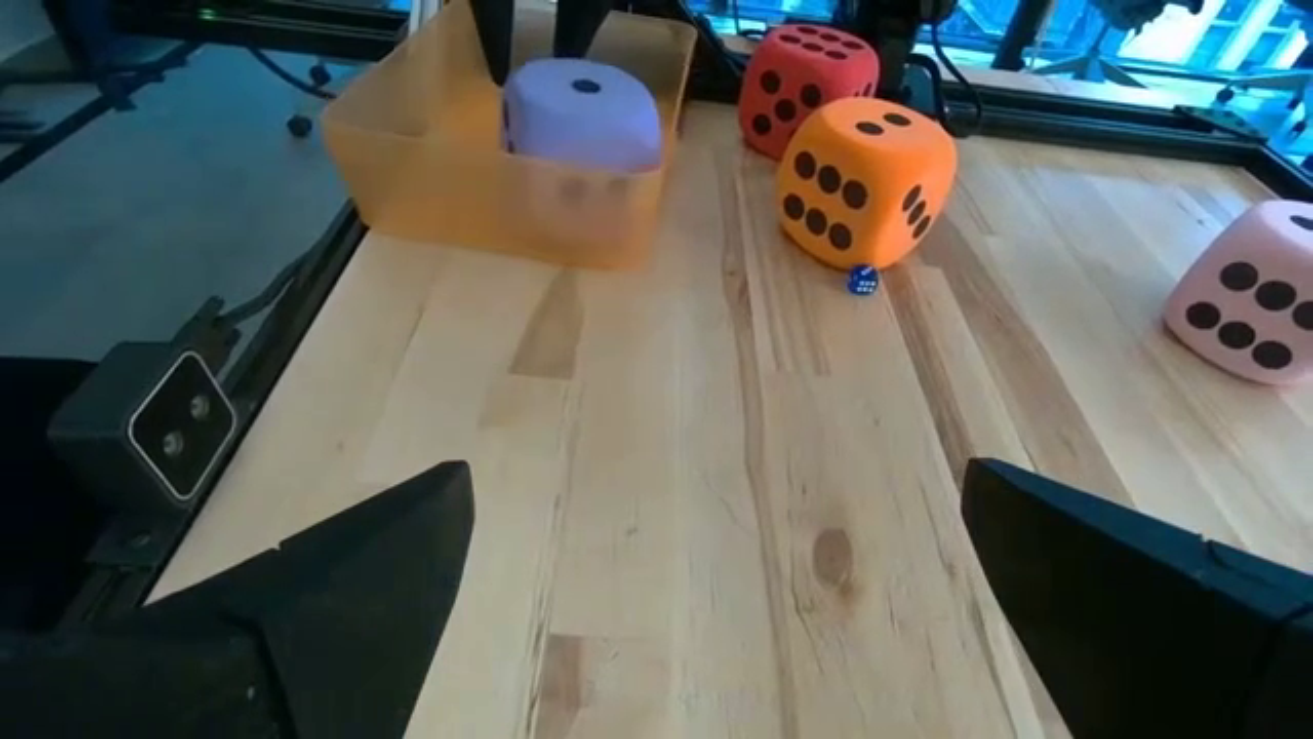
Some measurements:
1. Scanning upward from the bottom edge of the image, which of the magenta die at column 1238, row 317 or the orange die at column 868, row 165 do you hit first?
The magenta die.
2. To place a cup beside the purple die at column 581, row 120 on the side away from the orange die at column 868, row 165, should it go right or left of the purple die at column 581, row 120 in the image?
Left.
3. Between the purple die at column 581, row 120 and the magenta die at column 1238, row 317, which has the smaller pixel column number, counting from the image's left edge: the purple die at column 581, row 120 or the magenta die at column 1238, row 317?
The purple die.
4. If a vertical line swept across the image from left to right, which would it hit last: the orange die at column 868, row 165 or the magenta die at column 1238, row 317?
The magenta die.
